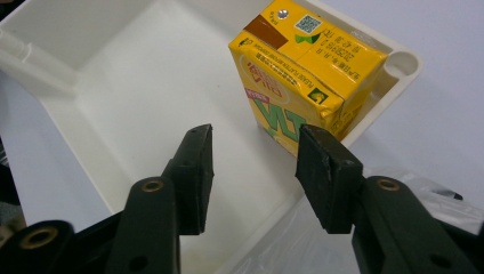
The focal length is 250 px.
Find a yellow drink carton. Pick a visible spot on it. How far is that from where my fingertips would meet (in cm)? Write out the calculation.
Where the fingertips would meet: at (261, 151), depth ≈ 11.2 cm
Yellow drink carton: at (308, 67), depth ≈ 11.2 cm
Ahead = object depth - fingertip depth = 11.2 - 11.2 = 0.0 cm
Right of the fingertips ≈ 2.1 cm
Down from the fingertips ≈ -3.8 cm
Straight-line distance = √(ahead² + right² + down²) = √(0.0² + 2.1² + (-3.8)²) = 4.3 cm
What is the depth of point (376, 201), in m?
0.064
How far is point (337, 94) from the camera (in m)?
0.105
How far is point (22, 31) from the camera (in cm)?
23.3
